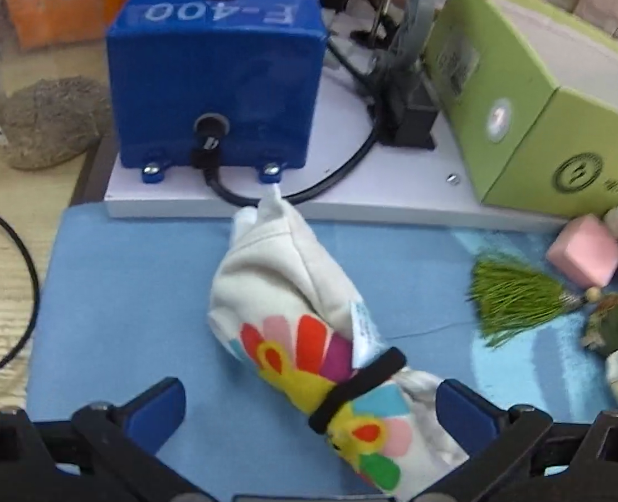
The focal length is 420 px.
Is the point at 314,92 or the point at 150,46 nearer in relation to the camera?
the point at 150,46

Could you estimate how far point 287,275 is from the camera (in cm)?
14.4

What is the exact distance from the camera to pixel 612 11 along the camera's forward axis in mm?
266

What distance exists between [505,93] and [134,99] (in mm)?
191

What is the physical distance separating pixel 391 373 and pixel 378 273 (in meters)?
0.079

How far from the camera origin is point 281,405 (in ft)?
0.531

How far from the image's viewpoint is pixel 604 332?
189 mm

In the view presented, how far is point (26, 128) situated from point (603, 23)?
47.4cm

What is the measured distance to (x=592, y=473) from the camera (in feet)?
0.180

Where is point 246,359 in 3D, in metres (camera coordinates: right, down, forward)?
(-0.024, 0.041, 0.155)

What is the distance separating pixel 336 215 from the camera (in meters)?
0.216

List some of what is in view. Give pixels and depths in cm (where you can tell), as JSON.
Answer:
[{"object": "rolled white cloth", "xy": [302, 324], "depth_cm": 14.0}, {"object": "blue mat", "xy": [124, 302], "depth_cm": 17.5}, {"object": "black cable", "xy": [33, 268]}, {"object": "black band", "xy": [355, 383]}]

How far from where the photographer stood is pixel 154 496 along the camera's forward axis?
58 mm

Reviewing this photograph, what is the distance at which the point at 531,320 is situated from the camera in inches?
8.01

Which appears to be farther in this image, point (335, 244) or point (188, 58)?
point (335, 244)

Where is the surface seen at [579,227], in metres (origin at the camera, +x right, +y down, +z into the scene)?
(0.165, -0.017, 0.216)

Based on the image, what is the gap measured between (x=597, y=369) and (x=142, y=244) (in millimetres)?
261

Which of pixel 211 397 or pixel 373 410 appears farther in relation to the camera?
pixel 211 397
